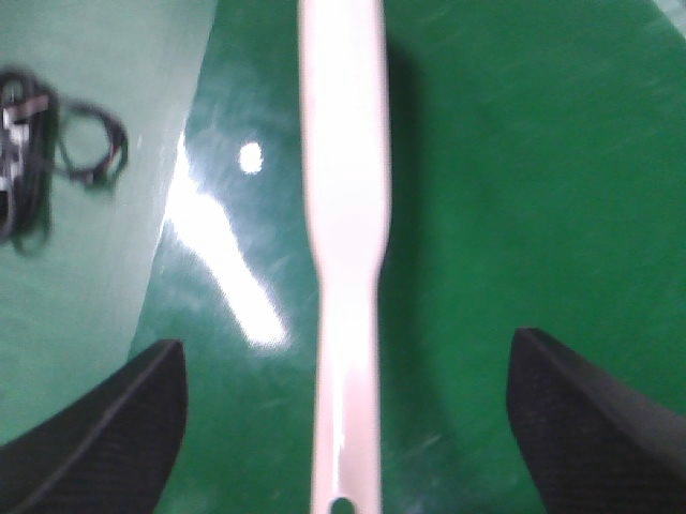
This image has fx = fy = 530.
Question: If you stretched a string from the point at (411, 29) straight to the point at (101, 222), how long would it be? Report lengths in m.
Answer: Roughly 0.212 m in a straight line.

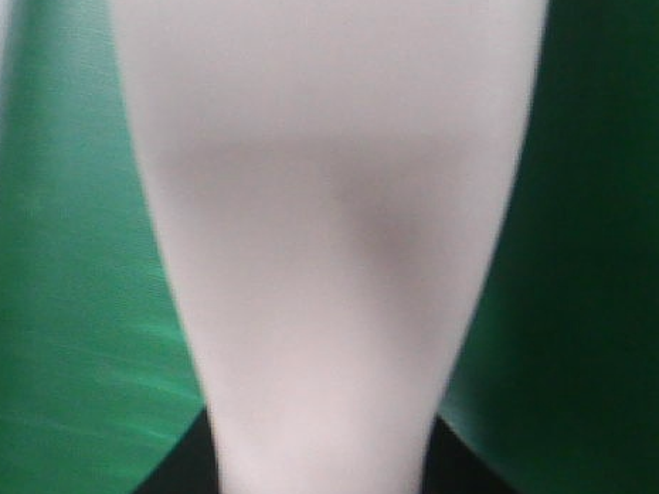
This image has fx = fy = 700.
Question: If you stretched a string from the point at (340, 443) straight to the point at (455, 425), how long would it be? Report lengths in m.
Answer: Roughly 0.154 m in a straight line.

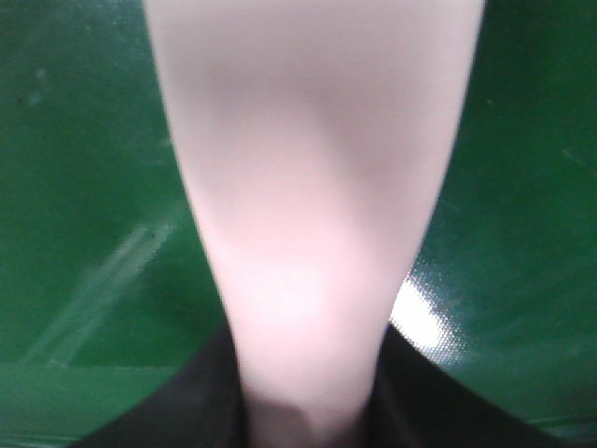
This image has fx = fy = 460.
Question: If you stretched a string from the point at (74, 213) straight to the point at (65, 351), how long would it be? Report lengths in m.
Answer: Roughly 0.055 m in a straight line.

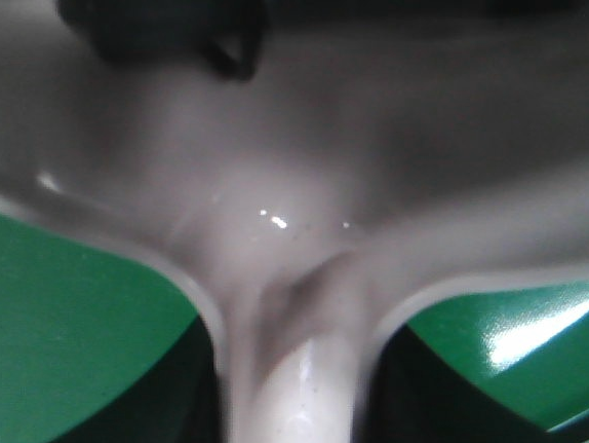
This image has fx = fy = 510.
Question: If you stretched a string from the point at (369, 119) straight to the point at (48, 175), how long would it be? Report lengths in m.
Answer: Roughly 0.085 m in a straight line.

